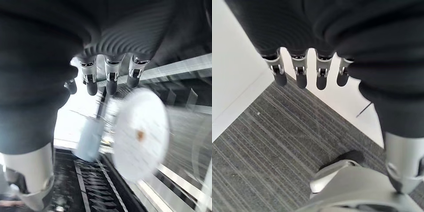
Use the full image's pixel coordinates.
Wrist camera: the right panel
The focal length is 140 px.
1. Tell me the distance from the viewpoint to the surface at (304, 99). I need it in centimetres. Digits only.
62.7
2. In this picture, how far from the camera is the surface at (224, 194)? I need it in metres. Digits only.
0.542
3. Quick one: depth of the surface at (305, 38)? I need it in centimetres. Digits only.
7.9
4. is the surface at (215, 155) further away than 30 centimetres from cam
Yes
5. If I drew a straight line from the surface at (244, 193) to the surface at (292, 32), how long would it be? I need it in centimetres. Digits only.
66.2
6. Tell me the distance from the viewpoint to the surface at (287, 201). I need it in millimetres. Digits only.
512
